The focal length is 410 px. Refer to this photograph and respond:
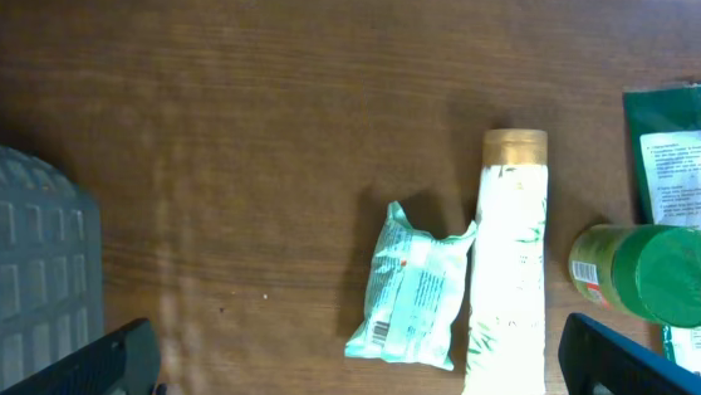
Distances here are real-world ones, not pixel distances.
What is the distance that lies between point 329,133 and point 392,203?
0.079 m

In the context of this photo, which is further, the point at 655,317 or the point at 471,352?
the point at 471,352

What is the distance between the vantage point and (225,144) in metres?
0.344

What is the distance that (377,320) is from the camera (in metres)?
0.308

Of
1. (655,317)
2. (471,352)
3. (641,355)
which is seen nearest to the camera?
(641,355)

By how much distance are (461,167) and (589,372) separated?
0.905 ft

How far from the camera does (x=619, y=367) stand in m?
0.071

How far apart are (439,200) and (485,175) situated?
47 mm

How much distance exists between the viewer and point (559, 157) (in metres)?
0.347

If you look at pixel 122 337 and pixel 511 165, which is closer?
pixel 122 337

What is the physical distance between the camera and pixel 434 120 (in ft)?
1.142

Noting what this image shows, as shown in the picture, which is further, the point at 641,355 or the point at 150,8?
the point at 150,8

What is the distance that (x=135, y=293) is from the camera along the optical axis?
0.335 m

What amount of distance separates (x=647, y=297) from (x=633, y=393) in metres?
0.239

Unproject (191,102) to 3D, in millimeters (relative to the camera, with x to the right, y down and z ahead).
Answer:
(-134, -80, 346)

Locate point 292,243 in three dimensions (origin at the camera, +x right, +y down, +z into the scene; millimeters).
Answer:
(-48, 38, 340)

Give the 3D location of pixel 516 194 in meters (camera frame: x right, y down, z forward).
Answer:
(0.123, -0.002, 0.298)

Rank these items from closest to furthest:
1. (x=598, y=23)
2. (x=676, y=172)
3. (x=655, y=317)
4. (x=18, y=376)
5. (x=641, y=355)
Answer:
1. (x=641, y=355)
2. (x=18, y=376)
3. (x=655, y=317)
4. (x=676, y=172)
5. (x=598, y=23)

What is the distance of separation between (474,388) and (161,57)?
37.1 centimetres

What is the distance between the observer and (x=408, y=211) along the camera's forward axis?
34.3cm

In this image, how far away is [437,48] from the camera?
352mm

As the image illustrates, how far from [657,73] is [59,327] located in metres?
0.505

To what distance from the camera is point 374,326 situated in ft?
1.010
